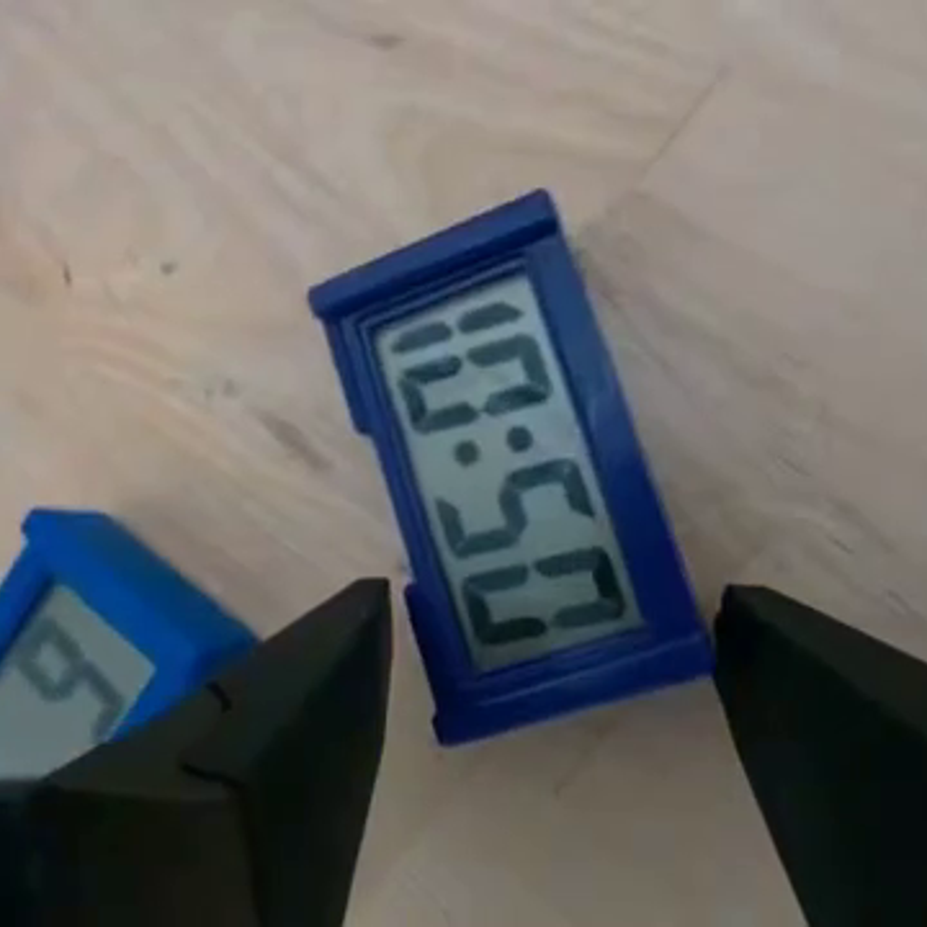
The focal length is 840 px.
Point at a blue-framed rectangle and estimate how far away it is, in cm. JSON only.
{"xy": [505, 243], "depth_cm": 9.7}
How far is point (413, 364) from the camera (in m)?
0.10
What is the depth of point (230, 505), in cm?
11.8
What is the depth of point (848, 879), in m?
0.08
